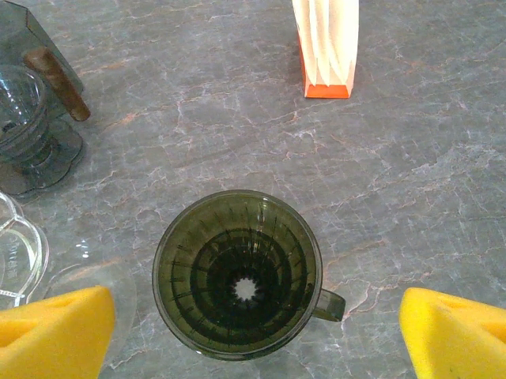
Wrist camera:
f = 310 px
Query: To slide the paper coffee filters seen at <326, 39> horizontally in the image until it touches the dark green dripper seen at <237, 272>, which way does the paper coffee filters seen at <326, 39> move, right or left?
Result: Left
Query: Horizontally in the camera view, the space between the dark green dripper seen at <237, 272> and the brown handle seen at <58, 84> lies on which side of the dark green dripper seen at <237, 272>, left or right?
Result: Left
Query: If someone said the paper coffee filters seen at <326, 39> is to the right of the brown handle seen at <58, 84> in this photo, would they be right?
Result: Yes
Query: If you swept your eyes up from the bottom edge of the picture, which of the dark green dripper seen at <237, 272> or the paper coffee filters seen at <326, 39> would you come to first?
Result: The dark green dripper
